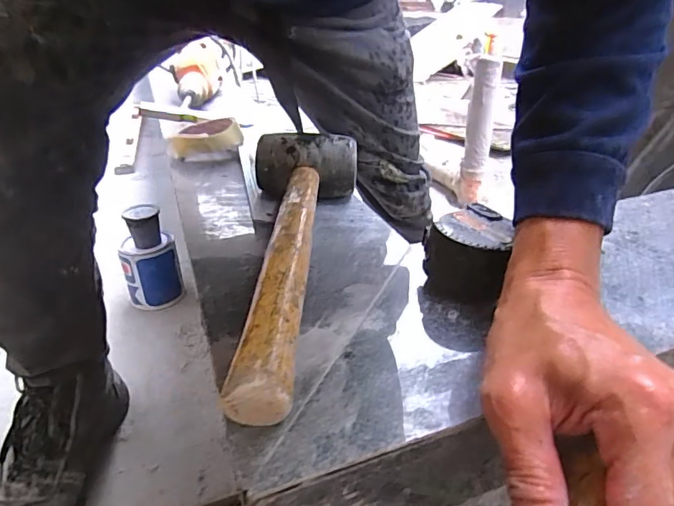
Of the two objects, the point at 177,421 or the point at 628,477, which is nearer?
the point at 628,477

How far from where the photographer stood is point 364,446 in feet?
0.741

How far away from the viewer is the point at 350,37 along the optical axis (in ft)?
1.911

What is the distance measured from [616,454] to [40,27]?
1.394ft

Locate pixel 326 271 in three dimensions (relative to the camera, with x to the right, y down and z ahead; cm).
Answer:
(-0.8, 1.4, 36.6)

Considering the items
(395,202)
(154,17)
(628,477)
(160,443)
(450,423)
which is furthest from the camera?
(395,202)

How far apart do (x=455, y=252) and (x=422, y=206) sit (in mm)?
517

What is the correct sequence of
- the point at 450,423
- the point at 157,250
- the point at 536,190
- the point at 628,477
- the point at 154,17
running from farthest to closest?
the point at 157,250
the point at 154,17
the point at 536,190
the point at 450,423
the point at 628,477

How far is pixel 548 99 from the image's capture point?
27.8 centimetres

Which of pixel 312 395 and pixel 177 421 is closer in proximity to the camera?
pixel 312 395

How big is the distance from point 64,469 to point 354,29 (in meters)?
0.612

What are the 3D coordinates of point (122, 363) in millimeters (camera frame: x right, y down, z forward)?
(-344, 177, 771)

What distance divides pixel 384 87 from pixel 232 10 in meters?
0.225

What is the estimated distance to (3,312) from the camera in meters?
0.440

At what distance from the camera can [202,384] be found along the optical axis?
74.1 cm

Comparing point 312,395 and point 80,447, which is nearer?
point 312,395

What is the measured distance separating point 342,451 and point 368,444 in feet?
0.043

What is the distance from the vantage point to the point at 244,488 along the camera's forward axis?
21.0 cm

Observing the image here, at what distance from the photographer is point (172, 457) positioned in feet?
2.080

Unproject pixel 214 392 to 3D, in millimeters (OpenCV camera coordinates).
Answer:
(-185, 211, 729)

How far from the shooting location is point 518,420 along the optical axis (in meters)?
0.207

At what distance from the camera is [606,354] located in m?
0.206

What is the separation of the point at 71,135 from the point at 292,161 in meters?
0.184
